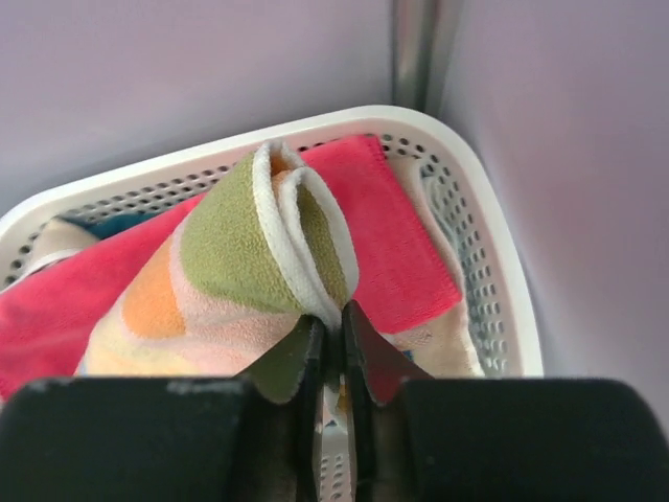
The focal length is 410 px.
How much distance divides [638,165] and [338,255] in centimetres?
9.7

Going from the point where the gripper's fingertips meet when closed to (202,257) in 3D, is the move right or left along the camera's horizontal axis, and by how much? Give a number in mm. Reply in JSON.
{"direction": "left", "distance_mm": 41}

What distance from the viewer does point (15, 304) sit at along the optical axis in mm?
250

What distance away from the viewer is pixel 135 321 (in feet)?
0.471

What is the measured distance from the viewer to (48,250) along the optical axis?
27.3 cm

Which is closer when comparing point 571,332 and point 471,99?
point 571,332

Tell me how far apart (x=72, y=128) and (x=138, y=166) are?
0.141ft

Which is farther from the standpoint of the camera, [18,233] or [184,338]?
[18,233]

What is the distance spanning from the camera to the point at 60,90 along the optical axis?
0.222 m

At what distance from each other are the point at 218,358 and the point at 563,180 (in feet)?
0.485

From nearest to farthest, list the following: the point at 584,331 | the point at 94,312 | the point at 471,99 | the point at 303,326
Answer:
the point at 303,326, the point at 584,331, the point at 471,99, the point at 94,312

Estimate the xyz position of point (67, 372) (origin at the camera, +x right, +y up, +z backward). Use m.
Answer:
(-0.183, -0.079, -0.273)

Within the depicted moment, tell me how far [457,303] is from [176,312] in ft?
0.584

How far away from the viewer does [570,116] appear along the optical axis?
5.80 inches

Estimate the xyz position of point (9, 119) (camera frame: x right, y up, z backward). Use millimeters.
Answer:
(-189, 78, -232)

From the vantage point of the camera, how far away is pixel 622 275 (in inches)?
5.78

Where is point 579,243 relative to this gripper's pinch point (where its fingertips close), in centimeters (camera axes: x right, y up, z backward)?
(10.0, 2.4, -1.7)

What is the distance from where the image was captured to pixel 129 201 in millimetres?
290

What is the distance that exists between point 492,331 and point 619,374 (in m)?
0.080

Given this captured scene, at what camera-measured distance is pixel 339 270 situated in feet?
0.432

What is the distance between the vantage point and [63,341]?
0.867ft

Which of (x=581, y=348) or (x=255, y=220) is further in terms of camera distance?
(x=581, y=348)

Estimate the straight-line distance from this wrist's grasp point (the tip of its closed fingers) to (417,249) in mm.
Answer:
126

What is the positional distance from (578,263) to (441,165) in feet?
0.361

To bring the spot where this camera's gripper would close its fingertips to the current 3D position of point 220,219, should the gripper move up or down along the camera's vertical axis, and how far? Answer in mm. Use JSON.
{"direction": "up", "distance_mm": 31}

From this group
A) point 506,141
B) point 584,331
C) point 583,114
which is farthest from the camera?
point 506,141

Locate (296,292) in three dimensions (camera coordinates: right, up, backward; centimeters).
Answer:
(-1.2, -1.1, -11.7)
